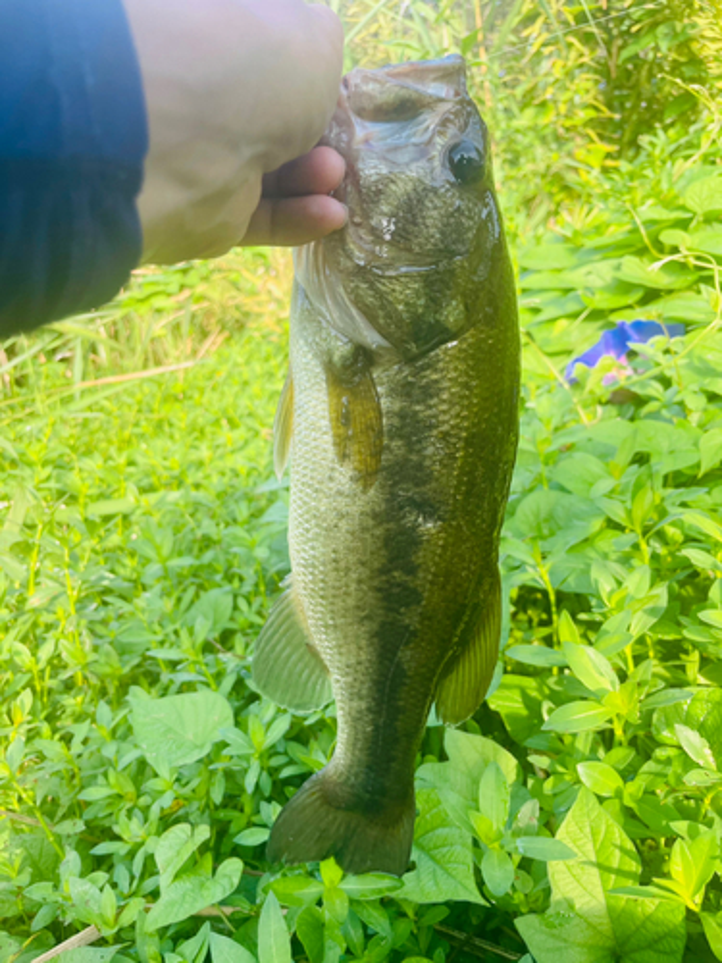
Q1. How far into the scene is the green leaf near (593, 859), counting from the camera, in cm?
A1. 48.0 cm.

Q2. I need to know which of the point at (422, 343) and the point at (6, 8) is farther from the camera.
A2. The point at (422, 343).

Q3. At what distance from the camera does the point at (617, 703) appear, in cm?
A3. 52.5 cm.

Q4. What's the depth of the point at (443, 669) in this frame, in cm?
A4. 57.2 cm.

Q5. Estimate how far the point at (617, 703) lies from the green leaf near (593, 859) in the physical scene. Measure in cm.
A5. 9.6 cm.

